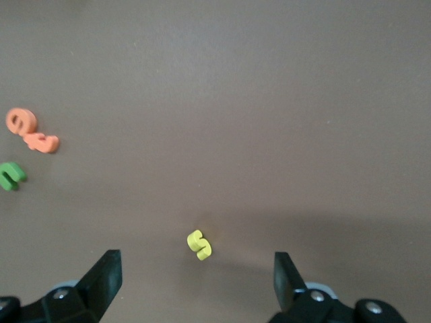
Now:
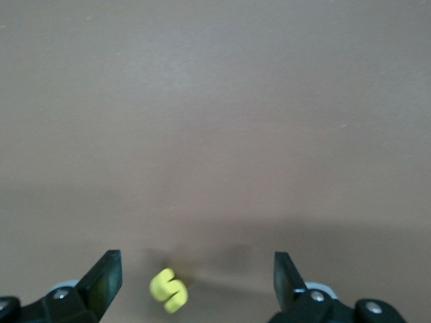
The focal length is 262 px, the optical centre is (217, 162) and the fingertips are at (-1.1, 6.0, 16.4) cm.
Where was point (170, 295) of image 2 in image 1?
[200, 247]
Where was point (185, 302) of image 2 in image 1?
[210, 254]
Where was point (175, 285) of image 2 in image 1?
[203, 242]
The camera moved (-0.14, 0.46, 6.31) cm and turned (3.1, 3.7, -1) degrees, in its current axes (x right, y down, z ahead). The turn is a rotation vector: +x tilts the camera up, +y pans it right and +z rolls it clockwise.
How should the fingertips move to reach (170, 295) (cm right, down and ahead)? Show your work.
In image 1: (200, 247)
Lens distortion: small
Without the rotation = (200, 247) rotated by (-3.1, -3.7, 1) degrees = (181, 263)
Disparity in y = 263 - 295 = -32 px
Pixels from centre = 263 - 162 = 101 px
Depth = (focal length * move down - pixels from centre * move ahead) / disparity = (262 * 0.46 - 101 * 6.31) / (-32) = (120.52 - 637.31) / (-32) = -516.79 / (-32) = 16.1 cm
Right of the camera = (x - centre x) * depth / focal length = (170 - 217) * 16.1 / 262 = -2.9 cm
Down from the camera = (y - centre y) * depth / focal length = (295 - 162) * 16.1 / 262 = 8.2 cm
From the fingertips = (right, down, depth) - fingertips = (-2.9, 8.2, 16.1) - (-1.1, 6.0, 16.4) = (-1.8, 2.2, -0.3) cm
Would the fingertips close on that exact spot? no
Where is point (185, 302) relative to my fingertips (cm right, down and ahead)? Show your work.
In image 1: (210, 254)
Lens distortion: small
Without the rotation = (210, 254) rotated by (-3.1, -3.7, 1) degrees = (191, 270)
Disparity in y = 270 - 302 = -32 px
Pixels from centre = 270 - 162 = 108 px
Depth = (focal length * move down - pixels from centre * move ahead) / disparity = (262 * 0.46 - 108 * 6.31) / (-32) = (120.52 - 681.48) / (-32) = -560.96 / (-32) = 17.5 cm
Right of the camera ≈ -2.1 cm
Down from the camera ≈ 9.5 cm
From the fingertips = (right, down, depth) - fingertips = (-2.1, 9.5, 17.5) - (-1.1, 6.0, 16.4) = (-1.0, 3.5, 1.1) cm
Would the fingertips close on that exact spot? no
